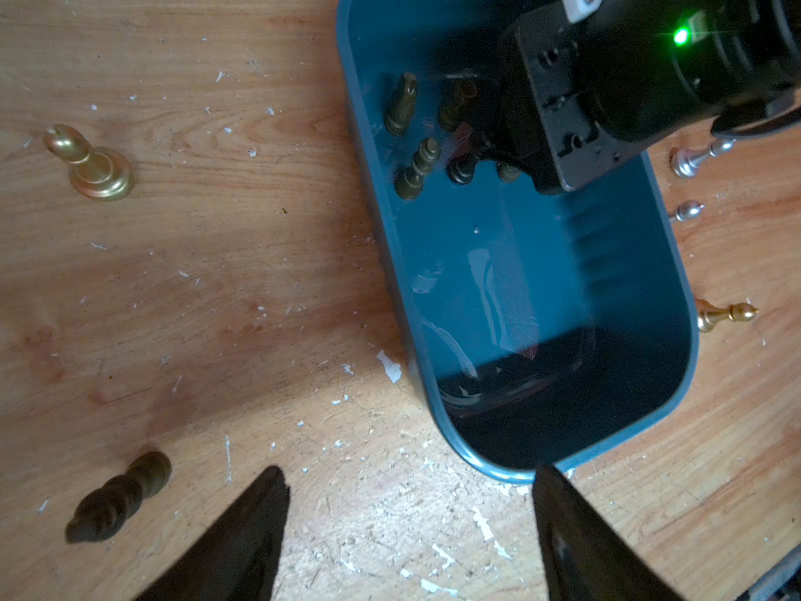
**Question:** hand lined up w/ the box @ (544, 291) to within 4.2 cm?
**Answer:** no

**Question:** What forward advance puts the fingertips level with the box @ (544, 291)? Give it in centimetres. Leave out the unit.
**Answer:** 14.8

